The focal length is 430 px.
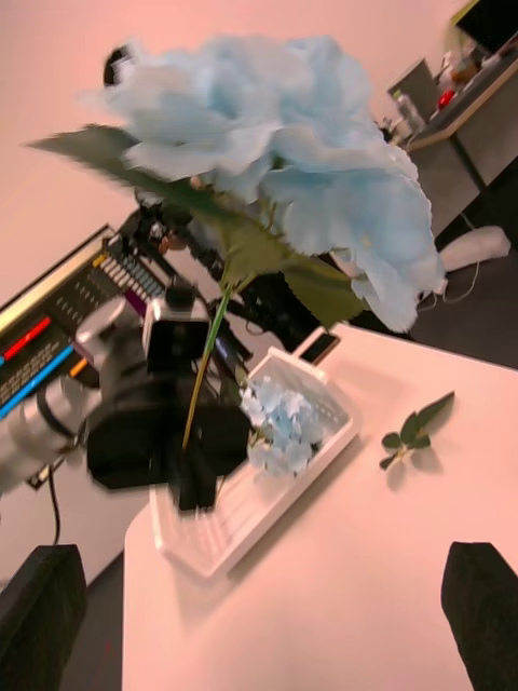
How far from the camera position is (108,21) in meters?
1.78

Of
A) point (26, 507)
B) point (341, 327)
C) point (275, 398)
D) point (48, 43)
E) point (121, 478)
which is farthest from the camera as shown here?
point (26, 507)

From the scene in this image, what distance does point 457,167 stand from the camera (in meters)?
2.42

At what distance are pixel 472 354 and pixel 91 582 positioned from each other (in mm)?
2555

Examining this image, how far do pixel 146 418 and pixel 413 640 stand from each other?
0.35 m

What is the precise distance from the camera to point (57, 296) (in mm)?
1852

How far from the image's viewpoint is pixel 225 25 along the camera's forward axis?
1916 mm

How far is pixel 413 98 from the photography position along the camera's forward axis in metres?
1.88

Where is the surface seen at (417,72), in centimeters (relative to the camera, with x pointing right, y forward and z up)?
(72.4, 185.9, 121.5)

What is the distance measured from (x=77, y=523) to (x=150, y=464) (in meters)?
2.55

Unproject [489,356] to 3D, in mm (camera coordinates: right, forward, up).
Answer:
(920, 1645, -39)

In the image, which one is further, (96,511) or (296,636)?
(96,511)

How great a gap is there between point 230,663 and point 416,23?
2774 millimetres

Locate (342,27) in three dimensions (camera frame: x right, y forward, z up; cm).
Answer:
(43.8, 206.6, 157.4)

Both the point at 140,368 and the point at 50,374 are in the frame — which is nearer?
the point at 140,368

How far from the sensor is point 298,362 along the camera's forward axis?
0.72 meters

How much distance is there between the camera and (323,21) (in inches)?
80.12

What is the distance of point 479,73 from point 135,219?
1733mm

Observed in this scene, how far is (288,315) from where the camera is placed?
1.18 metres

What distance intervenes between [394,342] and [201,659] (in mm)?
593

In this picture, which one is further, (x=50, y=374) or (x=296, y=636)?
(x=50, y=374)

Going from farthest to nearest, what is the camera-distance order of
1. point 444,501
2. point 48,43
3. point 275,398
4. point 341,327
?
point 48,43, point 341,327, point 275,398, point 444,501

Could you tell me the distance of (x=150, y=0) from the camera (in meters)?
1.81
